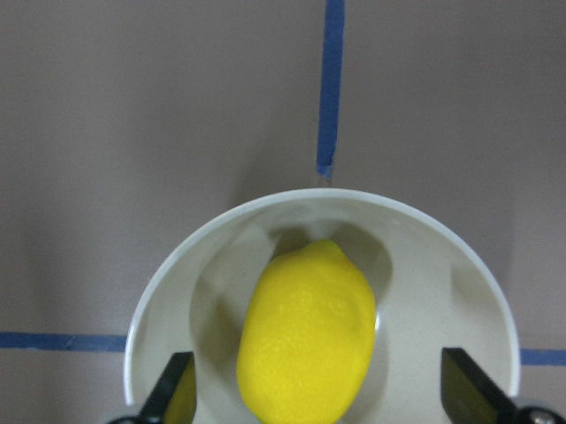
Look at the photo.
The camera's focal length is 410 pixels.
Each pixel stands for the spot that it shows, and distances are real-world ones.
Q1. For the log: distance between the point at x=464, y=233 and the point at x=410, y=300? Round it. Say it as you would aloud.
A1. five centimetres

Q2. For the log: distance between the point at x=385, y=326 and the point at x=494, y=24? Round it. Say it as you would aloud.
A2. sixteen centimetres

Q3. For the log: distance between the point at x=266, y=72 and the point at x=489, y=94? Round it. Say it as you would aloud.
A3. eleven centimetres

Q4. Which is farther away in this picture, the point at x=385, y=326 or the point at x=283, y=261?
A4. the point at x=385, y=326

